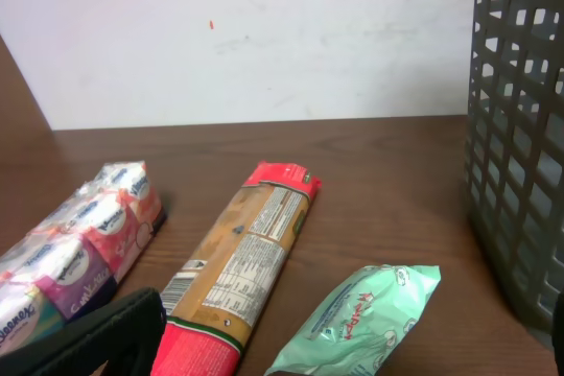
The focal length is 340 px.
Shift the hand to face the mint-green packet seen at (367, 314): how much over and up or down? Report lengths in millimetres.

right 28 mm and down 103 mm

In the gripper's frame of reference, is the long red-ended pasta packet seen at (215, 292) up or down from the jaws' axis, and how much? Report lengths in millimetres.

down 119 mm

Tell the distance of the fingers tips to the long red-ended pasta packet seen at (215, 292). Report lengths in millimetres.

approx. 198 mm

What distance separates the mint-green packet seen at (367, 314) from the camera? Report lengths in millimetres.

approx. 226 mm

